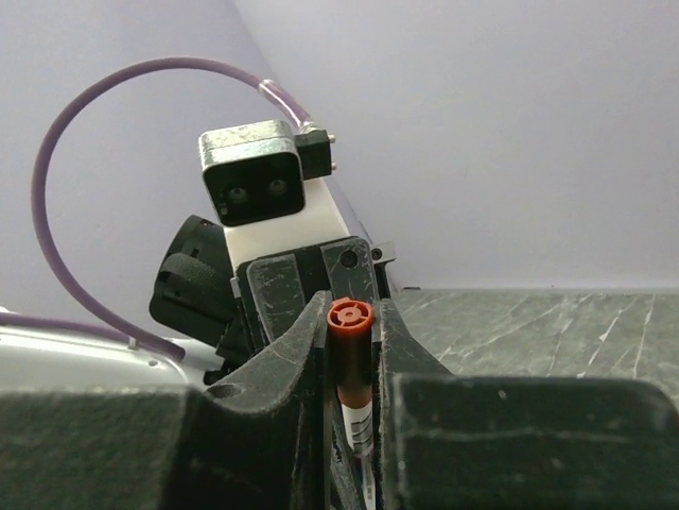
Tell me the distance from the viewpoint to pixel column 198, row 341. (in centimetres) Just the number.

29.4

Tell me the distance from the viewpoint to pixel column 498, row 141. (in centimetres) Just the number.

66.0

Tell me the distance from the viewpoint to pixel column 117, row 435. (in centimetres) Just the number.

3.4

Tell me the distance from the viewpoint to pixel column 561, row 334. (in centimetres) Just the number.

58.5

